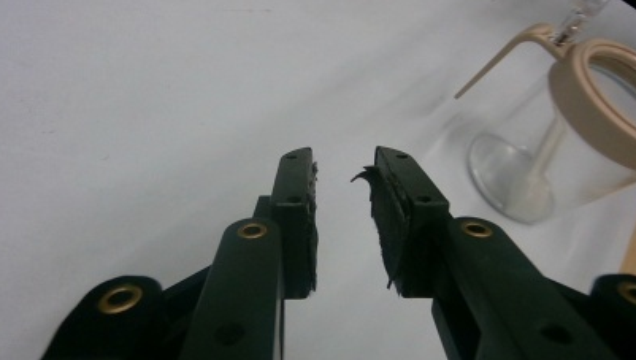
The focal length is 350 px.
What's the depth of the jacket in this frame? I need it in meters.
Not in view.
Using depth, how far is the point at 291,252 from the point at 560,56? I need it in meters.
0.196
How far from the camera would you say the point at 308,310 is? I need it in meters.
0.175
